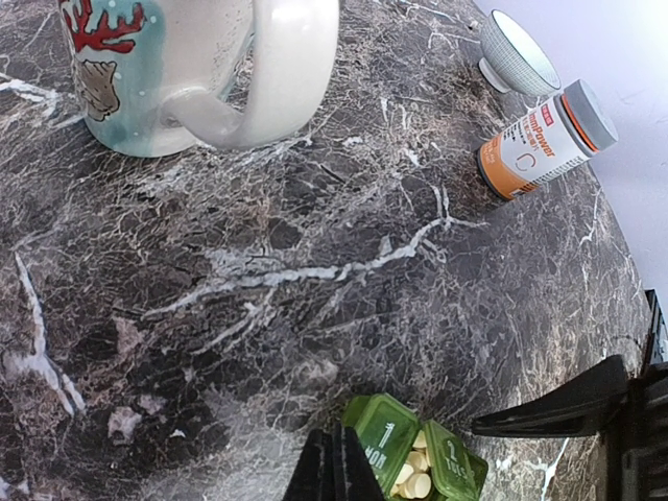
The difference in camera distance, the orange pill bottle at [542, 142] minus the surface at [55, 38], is 68 mm.
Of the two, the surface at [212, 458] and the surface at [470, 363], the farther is the surface at [470, 363].
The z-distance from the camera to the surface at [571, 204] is 343 mm.
